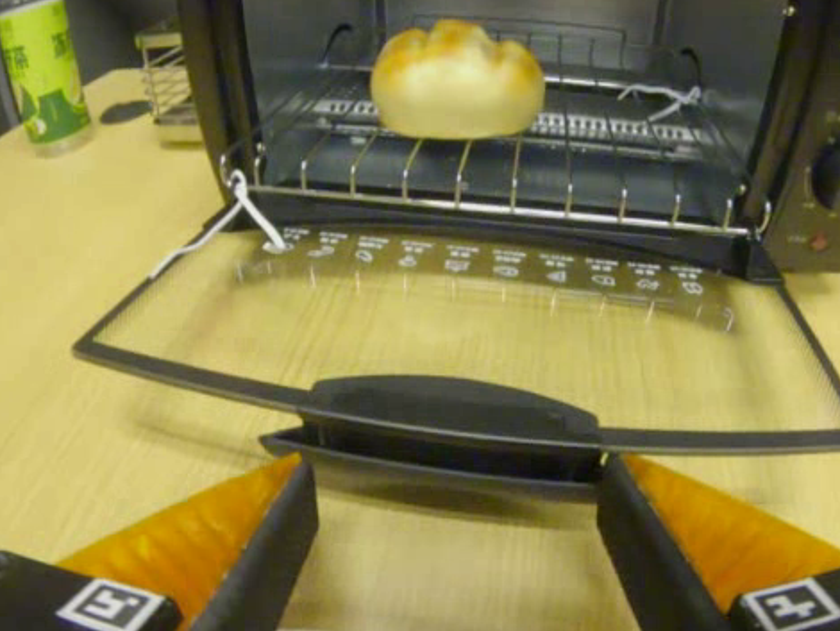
> distance camera the black toaster oven at (719, 143)
Options: 28.8 centimetres | 62.1 centimetres
28.8 centimetres
> How wide does the small golden bread roll at (456, 81) measure?
Options: 4.3 centimetres | 2.7 centimetres | 7.0 centimetres | 1.7 centimetres
7.0 centimetres
> Need depth of the bottle at (27, 4) from the camera.
Options: 8.1 centimetres | 31.8 centimetres | 16.1 centimetres | 62.8 centimetres
31.8 centimetres
